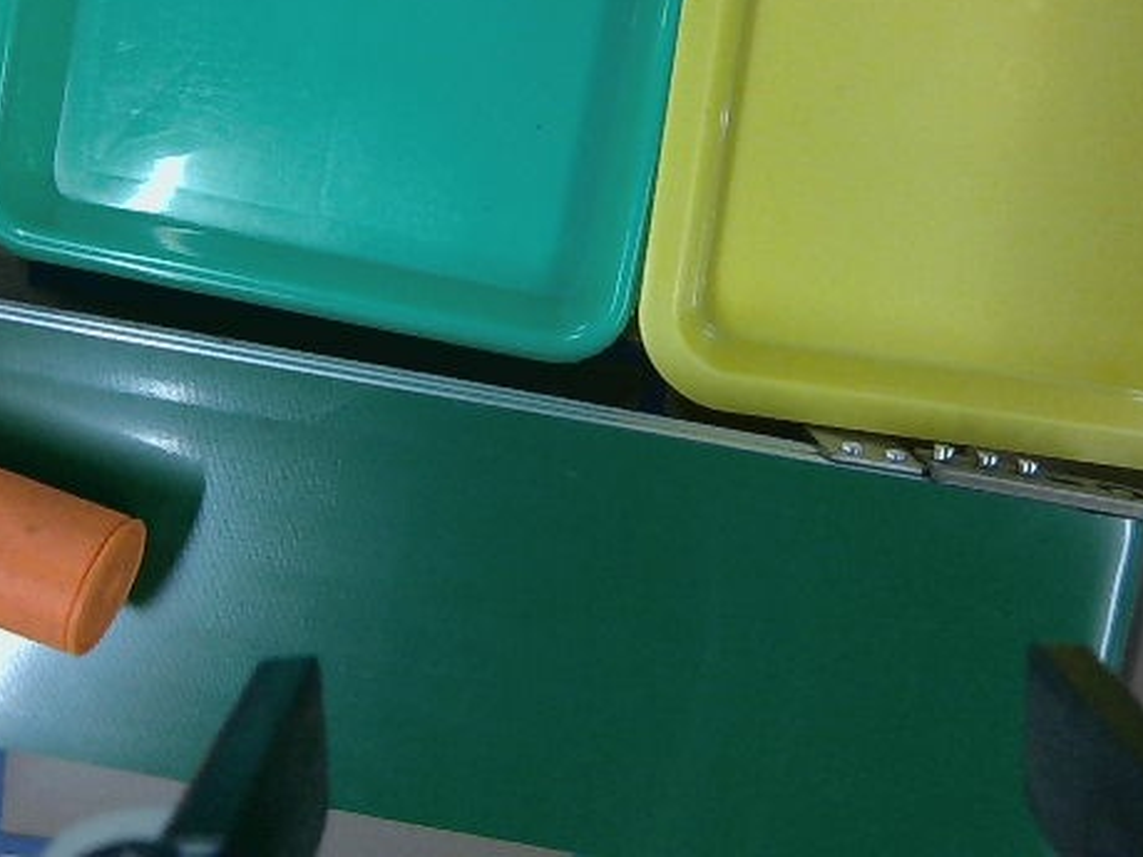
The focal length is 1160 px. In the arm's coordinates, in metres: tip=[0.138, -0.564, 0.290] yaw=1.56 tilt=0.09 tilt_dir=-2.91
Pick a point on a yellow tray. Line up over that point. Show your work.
Yellow tray: pixel (1015, 172)
Spot straight below the gripper: (635, 418)
Error right in the image ≈ 0.147 m
Error up in the image ≈ 0.082 m
Image right, in the arm's axes = (cos(yaw), sin(yaw)) = (cos(1.56), sin(1.56)) = (0.011, 1.000)
Image up, in the arm's axes = (-sin(yaw), cos(yaw)) = (-1.000, 0.011)
Move = error right × image right + error up × image up = 0.147 × (0.011, 1.000) + 0.082 × (-1.000, 0.011) = (-0.080, 0.148) m
New position = tip + move = (0.138, -0.564) + (-0.080, 0.148) = (0.058, -0.416) m
Distance to move = √((-0.080)² + 0.148²) = 0.168 m
Already lined up (within 0.02 m)? 0.168 ≥ 0.02, so no
